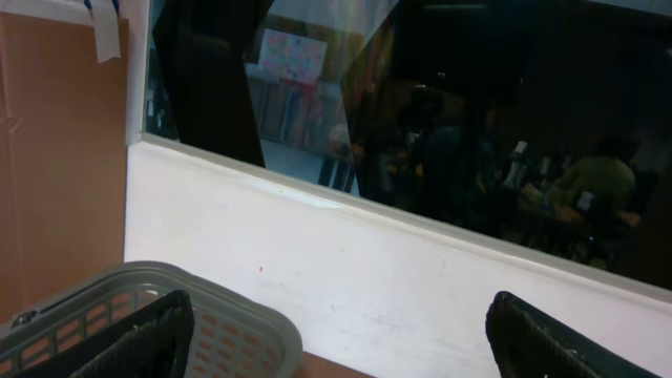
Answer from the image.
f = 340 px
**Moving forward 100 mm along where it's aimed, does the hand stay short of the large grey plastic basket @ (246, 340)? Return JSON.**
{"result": true}

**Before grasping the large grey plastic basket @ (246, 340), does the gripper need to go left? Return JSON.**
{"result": true}

